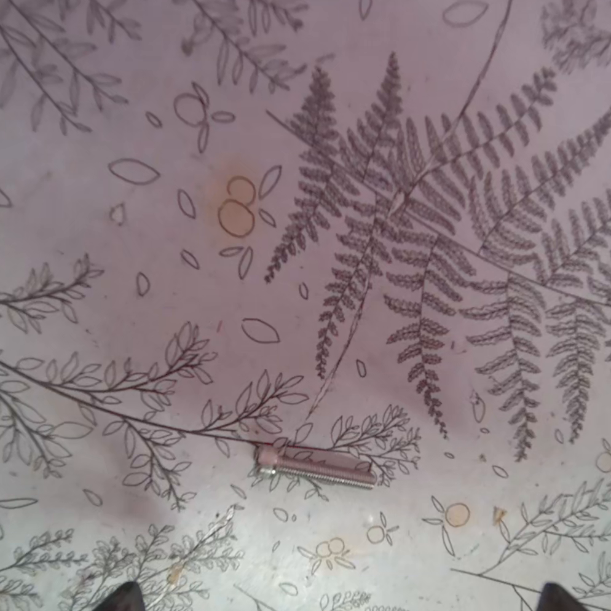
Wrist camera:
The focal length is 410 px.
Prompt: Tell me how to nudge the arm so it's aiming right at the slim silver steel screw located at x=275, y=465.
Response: 0.019 m to the left, 0.015 m up.

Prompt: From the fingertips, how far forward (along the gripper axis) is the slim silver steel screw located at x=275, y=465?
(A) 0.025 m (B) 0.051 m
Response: (A)

